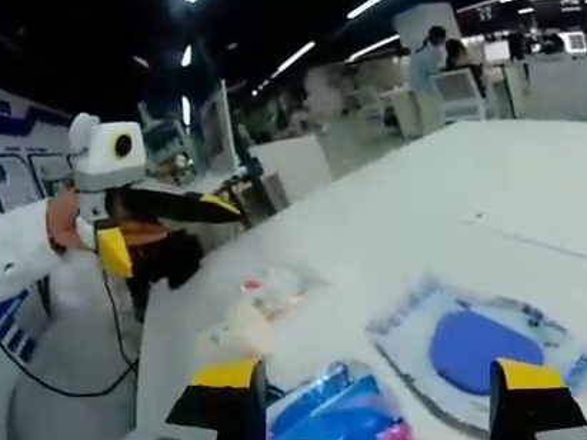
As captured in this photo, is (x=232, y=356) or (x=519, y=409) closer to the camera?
(x=519, y=409)

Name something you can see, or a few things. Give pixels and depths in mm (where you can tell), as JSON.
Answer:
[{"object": "round blue pad packet", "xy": [486, 347], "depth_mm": 198}, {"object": "clear bag", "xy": [257, 303]}, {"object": "smaller blue packet", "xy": [326, 435], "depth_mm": 191}]

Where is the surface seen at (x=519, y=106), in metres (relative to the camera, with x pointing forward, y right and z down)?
(2.780, 2.689, -1.480)

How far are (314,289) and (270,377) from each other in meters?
0.16

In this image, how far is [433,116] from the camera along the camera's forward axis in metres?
3.16

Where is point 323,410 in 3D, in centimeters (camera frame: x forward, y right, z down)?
(20.1, 1.5, 14.7)

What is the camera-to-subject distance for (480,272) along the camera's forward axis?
0.968ft

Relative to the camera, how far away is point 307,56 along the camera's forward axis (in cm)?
468.6

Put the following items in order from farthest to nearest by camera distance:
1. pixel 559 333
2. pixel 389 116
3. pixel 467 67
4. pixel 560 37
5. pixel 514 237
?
1. pixel 389 116
2. pixel 467 67
3. pixel 560 37
4. pixel 514 237
5. pixel 559 333

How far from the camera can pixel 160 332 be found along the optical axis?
0.52 m

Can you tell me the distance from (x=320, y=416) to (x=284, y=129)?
17.033 feet

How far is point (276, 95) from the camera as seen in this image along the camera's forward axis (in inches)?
194.21

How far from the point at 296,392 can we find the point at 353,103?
206.74 inches

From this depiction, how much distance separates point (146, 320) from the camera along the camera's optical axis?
1.963ft

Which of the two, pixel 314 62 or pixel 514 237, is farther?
pixel 314 62

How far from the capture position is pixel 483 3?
214.7 cm

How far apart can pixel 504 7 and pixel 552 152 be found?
9.975ft

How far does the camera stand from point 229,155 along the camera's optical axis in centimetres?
78.3
